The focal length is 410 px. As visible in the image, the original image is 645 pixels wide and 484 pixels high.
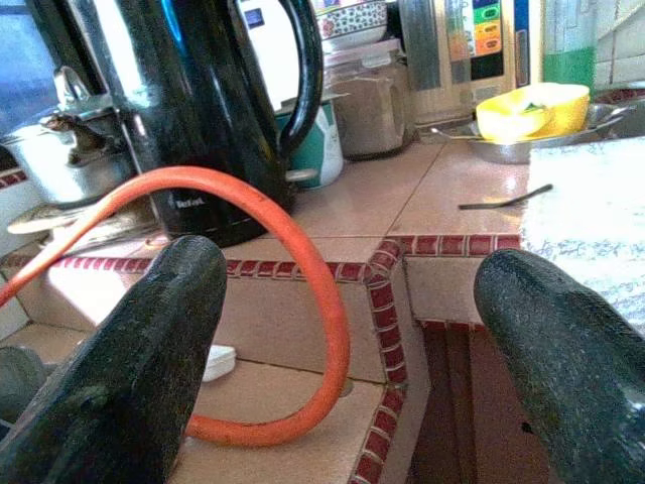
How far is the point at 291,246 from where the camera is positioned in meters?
0.266

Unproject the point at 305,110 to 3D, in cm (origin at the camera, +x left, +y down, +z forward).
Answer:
(2.0, -13.0, 39.7)

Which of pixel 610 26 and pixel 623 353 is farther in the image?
pixel 610 26

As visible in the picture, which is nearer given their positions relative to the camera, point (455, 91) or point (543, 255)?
point (543, 255)

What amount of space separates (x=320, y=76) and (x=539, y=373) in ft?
1.182

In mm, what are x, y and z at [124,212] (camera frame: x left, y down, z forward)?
(254, -38, 505)

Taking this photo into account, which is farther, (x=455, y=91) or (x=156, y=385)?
(x=455, y=91)

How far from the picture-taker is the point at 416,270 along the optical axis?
335 millimetres

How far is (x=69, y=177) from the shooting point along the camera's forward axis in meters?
0.482

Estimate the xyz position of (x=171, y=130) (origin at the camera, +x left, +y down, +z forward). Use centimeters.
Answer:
(14.0, -10.1, 36.5)

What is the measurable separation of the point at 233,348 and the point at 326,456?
150 millimetres

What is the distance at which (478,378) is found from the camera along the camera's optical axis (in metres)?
0.414

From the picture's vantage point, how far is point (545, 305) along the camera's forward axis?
0.248 feet

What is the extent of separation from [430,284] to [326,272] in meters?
0.115

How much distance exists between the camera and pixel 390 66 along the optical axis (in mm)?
536

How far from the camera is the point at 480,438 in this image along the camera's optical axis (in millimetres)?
465

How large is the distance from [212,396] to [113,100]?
29.1 centimetres

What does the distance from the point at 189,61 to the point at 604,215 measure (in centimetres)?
34.7

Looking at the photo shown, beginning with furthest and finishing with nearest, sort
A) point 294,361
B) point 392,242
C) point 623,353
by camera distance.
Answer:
1. point 294,361
2. point 392,242
3. point 623,353

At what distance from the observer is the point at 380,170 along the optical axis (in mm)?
526

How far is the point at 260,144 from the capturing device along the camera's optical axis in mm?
398

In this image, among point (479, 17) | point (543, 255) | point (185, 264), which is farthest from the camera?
point (479, 17)

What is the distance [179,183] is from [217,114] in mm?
81
